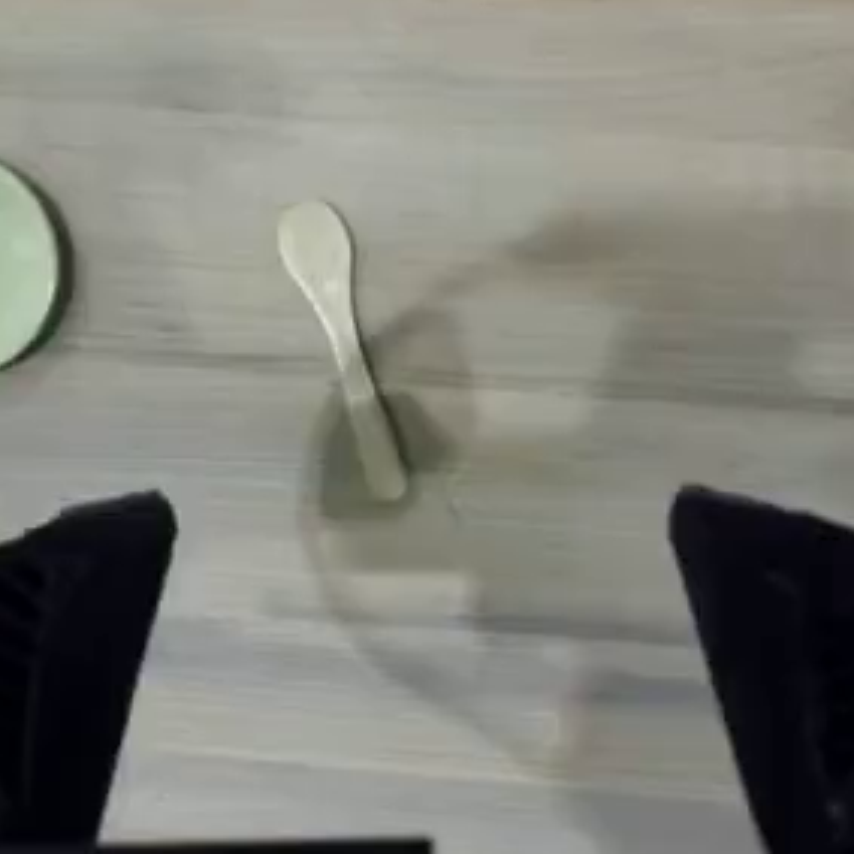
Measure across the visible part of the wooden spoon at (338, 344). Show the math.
Physical size ~ 10.8 cm
Edges: (305, 202), (374, 496)
Size in pixels = sqrt((374 - 305)**2 + (496 - 202)**2) = 302 px
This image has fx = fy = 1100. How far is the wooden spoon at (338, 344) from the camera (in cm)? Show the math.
Distance = focal length * physical size / size in pixels = 1100 * 10.8 / 302 = 39.3 cm
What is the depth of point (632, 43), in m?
0.38
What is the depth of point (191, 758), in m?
0.42
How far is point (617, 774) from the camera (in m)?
0.41
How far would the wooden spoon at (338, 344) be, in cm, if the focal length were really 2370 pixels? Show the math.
Distance = focal length * physical size / size in pixels = 2370 * 10.8 / 302 = 84.8 cm
